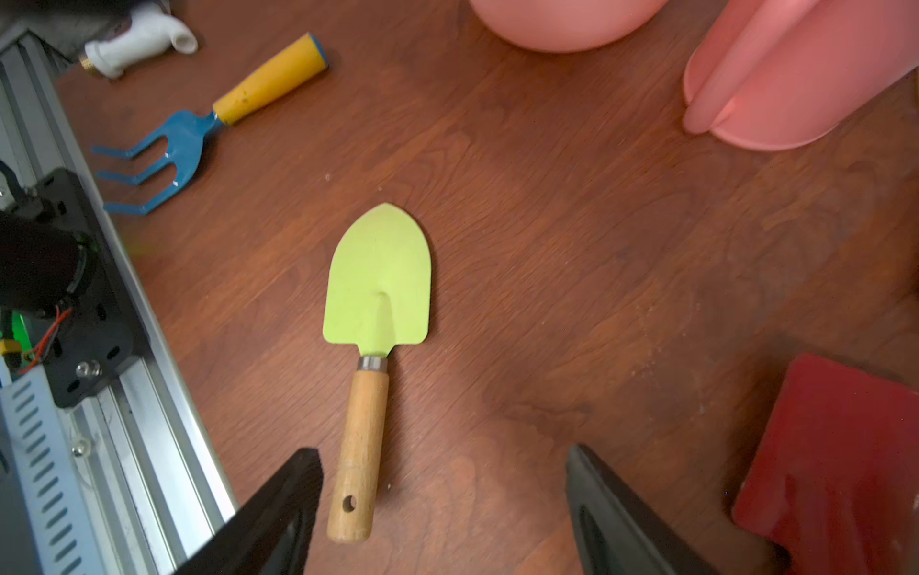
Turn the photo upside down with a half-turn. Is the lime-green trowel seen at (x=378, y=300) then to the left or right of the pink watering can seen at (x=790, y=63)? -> Right
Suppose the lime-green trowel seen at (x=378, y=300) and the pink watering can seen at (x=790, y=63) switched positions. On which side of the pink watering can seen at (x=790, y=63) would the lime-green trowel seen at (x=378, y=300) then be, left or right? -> Right
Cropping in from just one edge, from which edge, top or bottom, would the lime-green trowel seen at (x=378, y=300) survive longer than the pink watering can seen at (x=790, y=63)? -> Top
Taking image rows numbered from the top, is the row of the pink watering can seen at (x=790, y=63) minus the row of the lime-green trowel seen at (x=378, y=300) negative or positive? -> Negative
